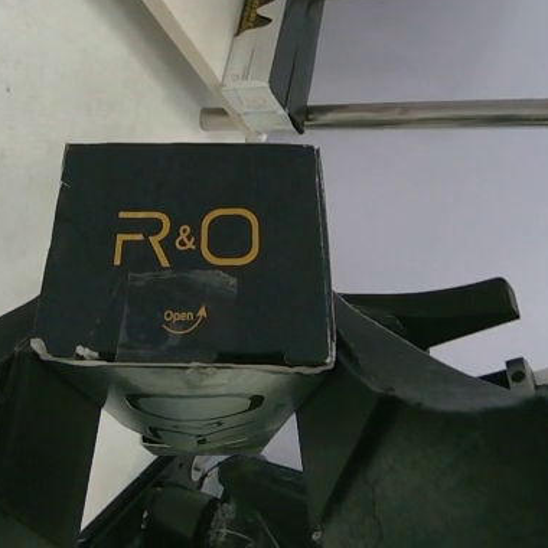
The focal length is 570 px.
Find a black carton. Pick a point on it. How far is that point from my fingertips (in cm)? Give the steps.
Where the fingertips would meet: pixel (199, 273), depth ≈ 14.9 cm
Black carton: pixel (185, 302), depth ≈ 9.0 cm
Forward = object depth − fingertip depth = 9.0 − 14.9 = -5.9 cm
Right of the fingertips ≈ 0.0 cm
Down from the fingertips ≈ -0.2 cm
Total distance = √(forward² + right² + down²) = √((-5.9)² + 0.0² + (-0.2)²) = 5.9 cm
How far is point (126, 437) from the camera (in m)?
0.499
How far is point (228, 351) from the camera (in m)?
0.086
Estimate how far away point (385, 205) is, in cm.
68.4
